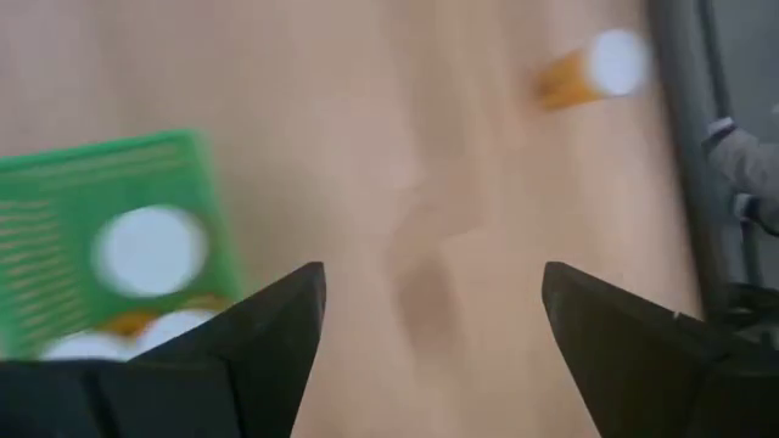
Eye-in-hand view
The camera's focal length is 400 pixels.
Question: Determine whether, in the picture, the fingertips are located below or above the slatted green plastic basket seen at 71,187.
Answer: below

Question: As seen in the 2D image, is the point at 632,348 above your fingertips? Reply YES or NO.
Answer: NO

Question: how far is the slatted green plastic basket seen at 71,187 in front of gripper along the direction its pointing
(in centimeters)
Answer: 13.6

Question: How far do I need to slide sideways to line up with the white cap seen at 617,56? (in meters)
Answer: right: 0.145

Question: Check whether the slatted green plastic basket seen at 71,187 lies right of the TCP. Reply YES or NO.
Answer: NO

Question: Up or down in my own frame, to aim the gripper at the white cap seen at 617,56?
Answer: up

